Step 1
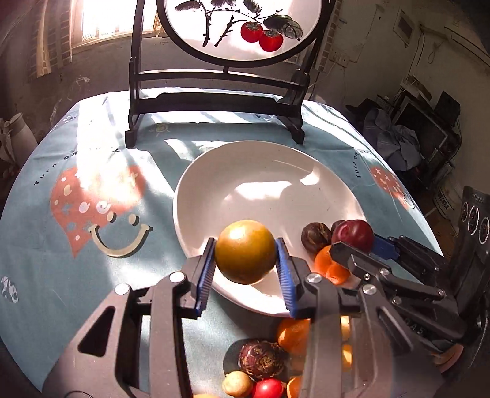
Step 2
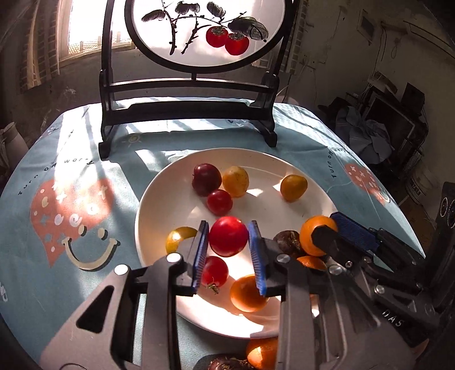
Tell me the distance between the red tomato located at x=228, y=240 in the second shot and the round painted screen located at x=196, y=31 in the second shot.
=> Around 326 mm.
